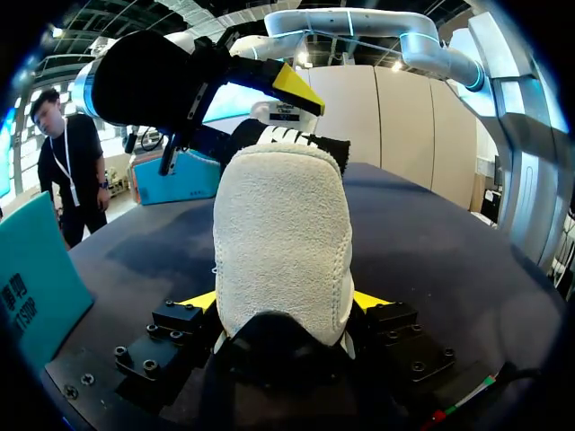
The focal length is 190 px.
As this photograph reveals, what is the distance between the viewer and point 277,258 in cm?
7.4

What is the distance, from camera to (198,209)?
41.1 centimetres

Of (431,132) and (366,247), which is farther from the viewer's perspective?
(431,132)

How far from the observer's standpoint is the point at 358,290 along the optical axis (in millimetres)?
155

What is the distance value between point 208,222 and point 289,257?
301 mm

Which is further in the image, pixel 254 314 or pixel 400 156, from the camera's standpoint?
pixel 400 156

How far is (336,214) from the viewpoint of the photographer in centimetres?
7.7

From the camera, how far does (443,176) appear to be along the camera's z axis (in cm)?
187.3

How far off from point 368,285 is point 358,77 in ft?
7.837

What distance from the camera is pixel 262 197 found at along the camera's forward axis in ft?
0.245

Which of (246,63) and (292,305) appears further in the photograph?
(246,63)

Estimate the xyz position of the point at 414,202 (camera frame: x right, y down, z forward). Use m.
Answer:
(0.293, -0.040, 0.360)

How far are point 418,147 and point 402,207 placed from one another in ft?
7.310

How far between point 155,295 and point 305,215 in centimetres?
18.4

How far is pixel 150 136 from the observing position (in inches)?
92.63

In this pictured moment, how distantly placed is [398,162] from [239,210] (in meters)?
2.459

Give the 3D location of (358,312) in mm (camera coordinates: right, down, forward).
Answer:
(38, 47, 84)

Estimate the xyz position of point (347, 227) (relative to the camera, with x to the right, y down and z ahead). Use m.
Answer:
(0.026, 0.003, 0.079)

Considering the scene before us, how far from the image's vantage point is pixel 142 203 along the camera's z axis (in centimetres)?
51.7

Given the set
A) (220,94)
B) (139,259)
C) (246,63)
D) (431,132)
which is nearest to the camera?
(246,63)

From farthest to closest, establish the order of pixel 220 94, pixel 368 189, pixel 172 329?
pixel 220 94 > pixel 368 189 > pixel 172 329

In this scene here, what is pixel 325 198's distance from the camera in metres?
0.075

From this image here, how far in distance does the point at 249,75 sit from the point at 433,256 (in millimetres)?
273
